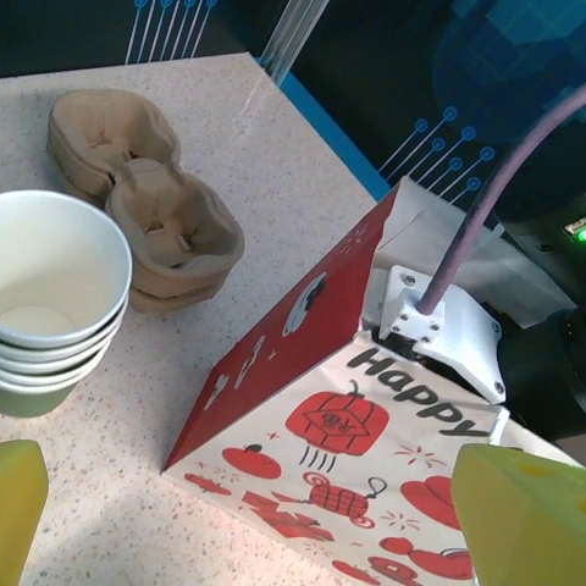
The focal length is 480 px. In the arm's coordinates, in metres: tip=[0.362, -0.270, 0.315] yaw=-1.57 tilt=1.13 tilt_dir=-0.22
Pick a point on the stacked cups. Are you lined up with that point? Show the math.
Stacked cups: pixel (34, 293)
Where the gripper would land if it went straight down: (60, 572)
Offset right in the image ~ -0.062 m
Offset up in the image ~ 0.151 m
Image right, in the arm's axes = (cos(yaw), sin(yaw)) = (cos(-1.57), sin(-1.57)) = (0.001, -1.000)
Image up, in the arm's axes = (-sin(yaw), cos(yaw)) = (1.000, 0.001)
Move = offset right * image right + offset up * image up = -0.062 * (0.001, -1.000) + 0.151 * (1.000, 0.001) = (0.151, 0.062) m
Goal = tip + move = (0.362, -0.270) + (0.151, 0.062) = (0.513, -0.208) m
Length of the move = sqrt(0.151**2 + 0.062**2) = 0.163 m
Lined up (within 0.02 m)? 0.163 >= 0.02, so no
